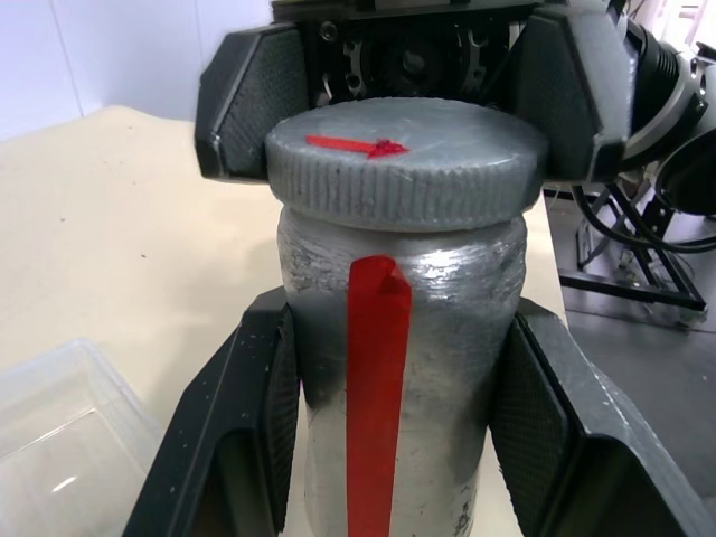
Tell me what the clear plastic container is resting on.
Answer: The clear plastic container is on a pale cream tabletop.
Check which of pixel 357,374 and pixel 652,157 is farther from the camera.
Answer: pixel 652,157
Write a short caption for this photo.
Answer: Robot grippers holding a silver jar
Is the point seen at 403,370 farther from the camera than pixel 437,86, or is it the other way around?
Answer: pixel 437,86
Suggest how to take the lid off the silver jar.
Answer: Hold the body steady and twist the ridged lid.
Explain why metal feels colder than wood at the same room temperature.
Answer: Metal conducts heat away from your skin faster than wood does.
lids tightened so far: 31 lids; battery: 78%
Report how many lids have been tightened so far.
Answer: So far, 31 lids have been tightened.
